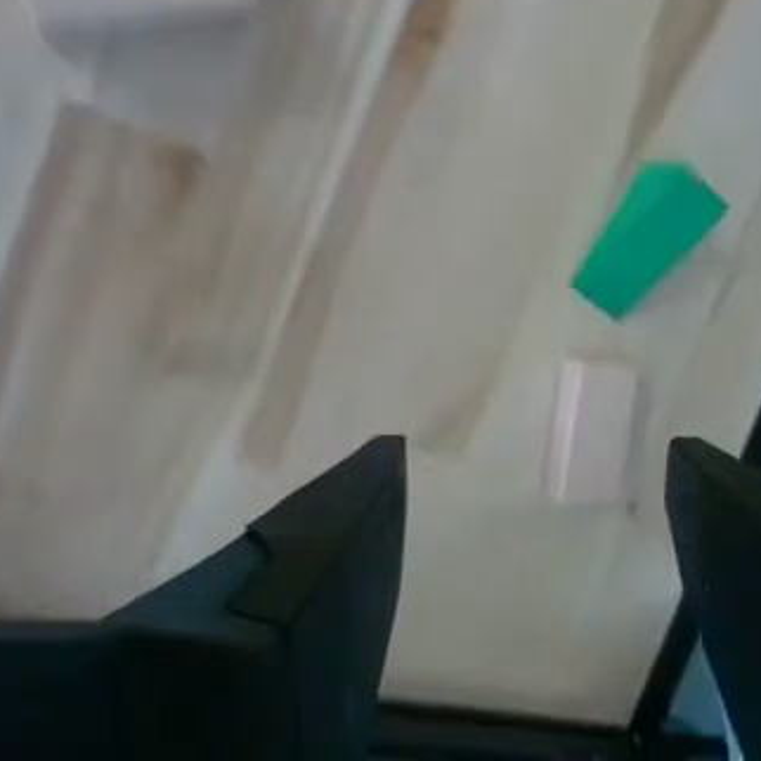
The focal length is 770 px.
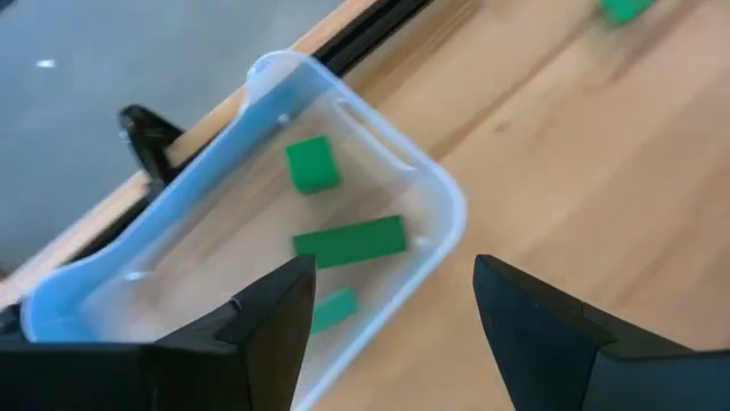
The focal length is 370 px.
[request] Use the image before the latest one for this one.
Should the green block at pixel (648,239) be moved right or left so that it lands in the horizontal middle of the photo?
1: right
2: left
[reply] 2
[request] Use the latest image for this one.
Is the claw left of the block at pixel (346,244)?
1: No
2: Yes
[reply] 1
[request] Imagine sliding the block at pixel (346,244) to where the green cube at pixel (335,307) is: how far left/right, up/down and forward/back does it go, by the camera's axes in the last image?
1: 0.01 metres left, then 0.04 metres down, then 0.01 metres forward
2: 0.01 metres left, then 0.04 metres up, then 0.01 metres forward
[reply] 1
